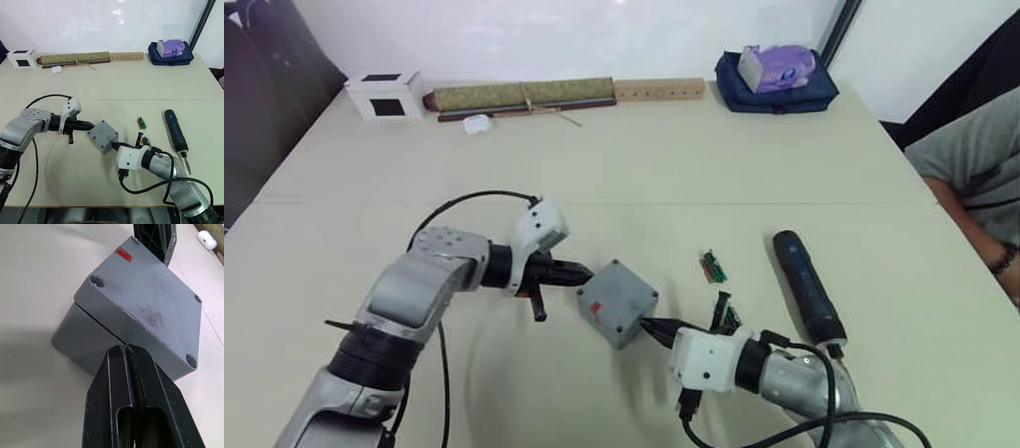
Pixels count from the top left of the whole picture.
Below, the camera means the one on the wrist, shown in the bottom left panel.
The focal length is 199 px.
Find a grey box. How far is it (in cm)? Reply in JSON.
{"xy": [81, 341], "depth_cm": 11.8}
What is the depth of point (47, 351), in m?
0.13
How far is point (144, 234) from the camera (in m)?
0.16
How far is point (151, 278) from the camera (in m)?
0.13
